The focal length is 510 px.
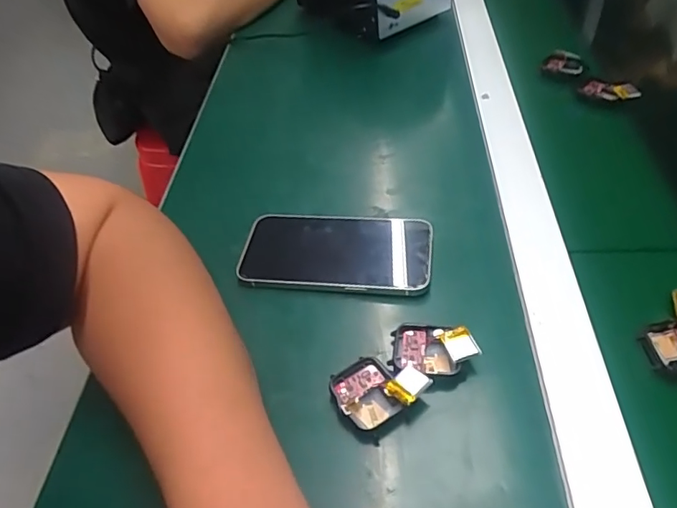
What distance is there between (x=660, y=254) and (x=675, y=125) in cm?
96.7

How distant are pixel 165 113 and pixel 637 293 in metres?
0.908

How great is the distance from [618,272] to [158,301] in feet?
1.085

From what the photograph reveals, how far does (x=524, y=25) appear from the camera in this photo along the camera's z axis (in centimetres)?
118.8

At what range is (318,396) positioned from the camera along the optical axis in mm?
319

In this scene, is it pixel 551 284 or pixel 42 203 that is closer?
pixel 42 203

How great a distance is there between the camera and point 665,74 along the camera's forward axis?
163.9cm

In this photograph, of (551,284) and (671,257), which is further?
(551,284)

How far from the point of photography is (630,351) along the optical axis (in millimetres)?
413

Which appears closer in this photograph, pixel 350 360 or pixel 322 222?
pixel 350 360

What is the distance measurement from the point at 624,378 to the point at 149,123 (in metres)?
1.005

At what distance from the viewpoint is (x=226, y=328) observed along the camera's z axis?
300mm

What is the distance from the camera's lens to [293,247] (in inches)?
15.74

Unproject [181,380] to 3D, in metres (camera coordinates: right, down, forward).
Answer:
(-0.080, 0.064, 0.260)

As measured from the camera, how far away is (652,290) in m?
0.390

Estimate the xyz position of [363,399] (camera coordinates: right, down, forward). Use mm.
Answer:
(15, 89, 312)

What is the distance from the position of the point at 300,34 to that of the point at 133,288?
0.450 meters

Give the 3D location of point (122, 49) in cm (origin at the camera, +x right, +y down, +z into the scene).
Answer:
(-40.0, -37.9, 94.5)

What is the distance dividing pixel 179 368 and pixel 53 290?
0.081 m

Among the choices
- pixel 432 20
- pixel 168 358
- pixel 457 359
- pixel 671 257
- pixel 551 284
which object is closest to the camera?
pixel 168 358

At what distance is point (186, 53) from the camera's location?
71.1 centimetres

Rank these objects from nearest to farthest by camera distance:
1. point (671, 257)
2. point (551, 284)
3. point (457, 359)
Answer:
point (457, 359)
point (671, 257)
point (551, 284)

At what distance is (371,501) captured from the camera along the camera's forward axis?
0.906ft
